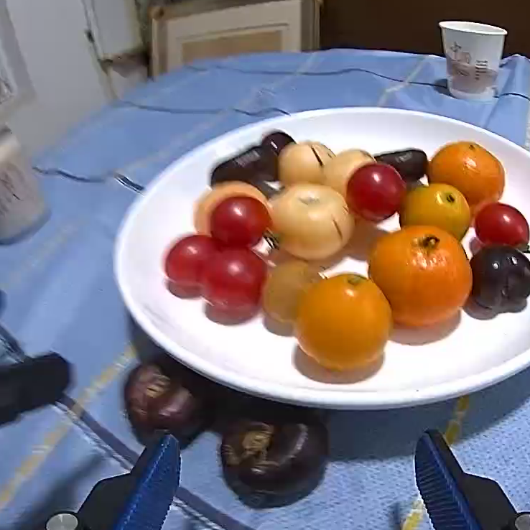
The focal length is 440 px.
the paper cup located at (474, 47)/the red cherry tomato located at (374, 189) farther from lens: The paper cup.
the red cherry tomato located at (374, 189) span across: 2.9 cm.
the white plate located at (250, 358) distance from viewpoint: 19.3 cm.
